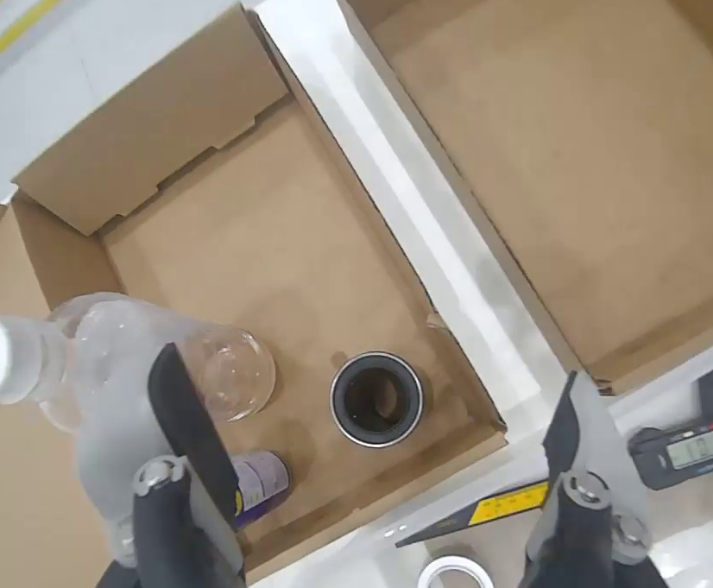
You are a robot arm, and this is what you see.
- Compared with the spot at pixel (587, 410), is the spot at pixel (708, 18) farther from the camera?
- Yes
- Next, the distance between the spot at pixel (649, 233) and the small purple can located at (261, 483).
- 11.6 inches
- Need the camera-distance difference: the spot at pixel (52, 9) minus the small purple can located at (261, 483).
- 56.6 inches
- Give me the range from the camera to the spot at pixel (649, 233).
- 10.4 inches
